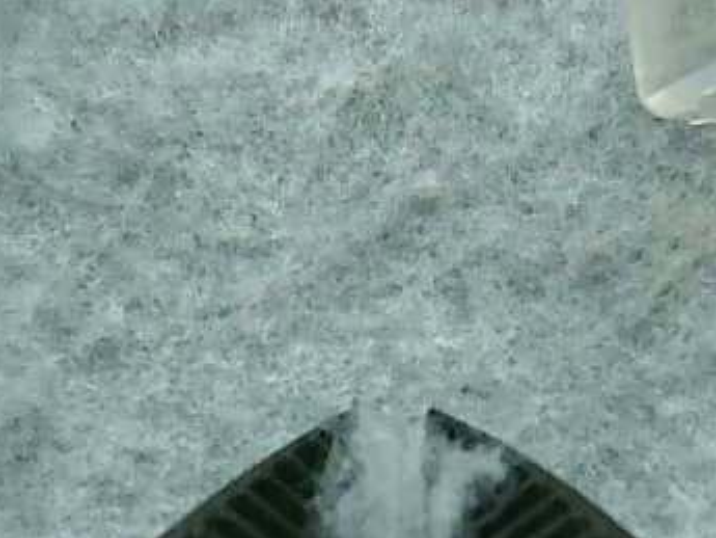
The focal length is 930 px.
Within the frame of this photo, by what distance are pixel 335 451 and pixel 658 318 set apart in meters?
0.05

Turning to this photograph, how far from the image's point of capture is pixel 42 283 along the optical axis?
0.15 meters

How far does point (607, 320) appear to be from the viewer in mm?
132

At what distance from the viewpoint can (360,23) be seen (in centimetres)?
14.3

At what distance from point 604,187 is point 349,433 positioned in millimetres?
51

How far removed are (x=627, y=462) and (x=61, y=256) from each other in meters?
0.09

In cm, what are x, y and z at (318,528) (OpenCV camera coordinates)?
(-0.5, 3.1, 11.0)

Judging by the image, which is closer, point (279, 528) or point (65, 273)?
point (279, 528)

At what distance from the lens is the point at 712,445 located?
0.13m

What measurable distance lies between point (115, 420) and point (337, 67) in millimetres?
63

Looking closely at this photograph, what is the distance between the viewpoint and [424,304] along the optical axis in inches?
5.39

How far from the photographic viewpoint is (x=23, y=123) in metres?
0.15

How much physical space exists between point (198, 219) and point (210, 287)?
1.1 centimetres

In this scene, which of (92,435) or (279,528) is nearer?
(279,528)

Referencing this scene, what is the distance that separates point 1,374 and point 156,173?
39 mm

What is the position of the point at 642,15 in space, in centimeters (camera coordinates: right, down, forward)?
(3.6, -3.2, 11.9)

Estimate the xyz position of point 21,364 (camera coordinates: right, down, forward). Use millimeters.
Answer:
(-51, 15, 146)

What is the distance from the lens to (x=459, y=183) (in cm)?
13.8

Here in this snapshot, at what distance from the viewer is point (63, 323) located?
14.6 centimetres

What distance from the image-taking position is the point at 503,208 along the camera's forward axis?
0.14 meters
